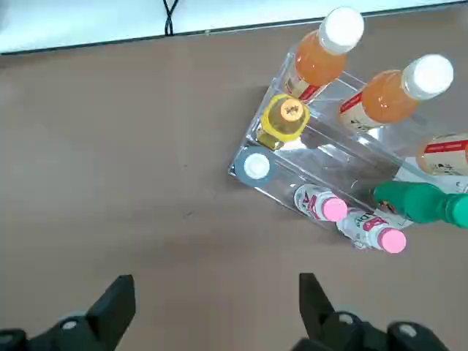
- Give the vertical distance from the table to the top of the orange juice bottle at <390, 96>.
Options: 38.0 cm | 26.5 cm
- 38.0 cm
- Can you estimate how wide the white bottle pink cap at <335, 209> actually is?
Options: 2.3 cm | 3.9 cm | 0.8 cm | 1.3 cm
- 3.9 cm
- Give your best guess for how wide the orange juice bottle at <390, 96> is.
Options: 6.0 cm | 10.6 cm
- 6.0 cm
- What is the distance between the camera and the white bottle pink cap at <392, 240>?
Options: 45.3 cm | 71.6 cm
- 45.3 cm
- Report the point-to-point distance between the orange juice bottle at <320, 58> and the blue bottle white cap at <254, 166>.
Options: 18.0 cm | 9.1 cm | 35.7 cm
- 18.0 cm
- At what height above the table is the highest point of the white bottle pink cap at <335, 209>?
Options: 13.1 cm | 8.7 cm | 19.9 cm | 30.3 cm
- 19.9 cm
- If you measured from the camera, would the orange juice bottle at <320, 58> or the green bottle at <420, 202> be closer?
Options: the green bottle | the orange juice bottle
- the orange juice bottle
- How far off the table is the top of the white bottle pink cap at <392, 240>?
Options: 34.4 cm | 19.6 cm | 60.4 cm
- 19.6 cm
